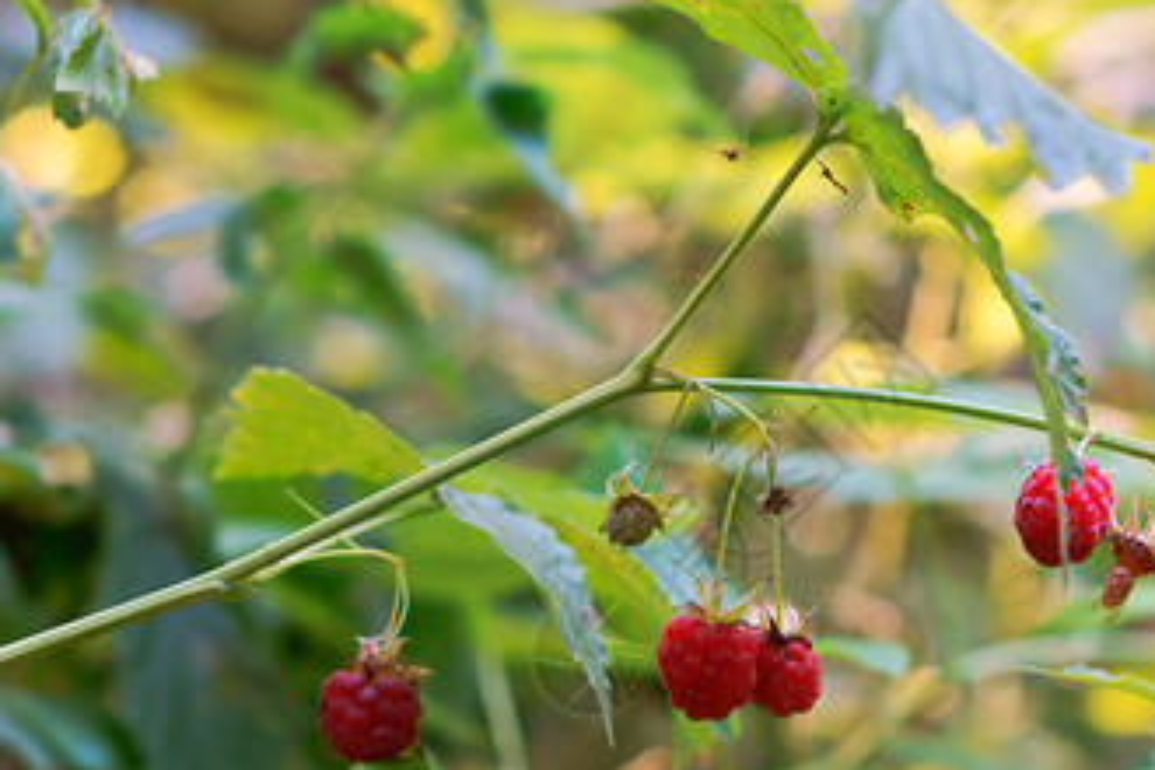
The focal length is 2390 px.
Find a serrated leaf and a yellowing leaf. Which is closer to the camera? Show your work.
Serrated leaf: pixel (974, 229), depth ≈ 30.9 cm
Yellowing leaf: pixel (306, 435), depth ≈ 36.5 cm
Depths: 30.9 < 36.5
Closer to the camera: serrated leaf
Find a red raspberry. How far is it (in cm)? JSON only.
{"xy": [708, 666], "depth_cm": 33.2}
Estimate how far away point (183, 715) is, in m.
0.49
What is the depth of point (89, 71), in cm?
34.1
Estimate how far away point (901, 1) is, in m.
0.30
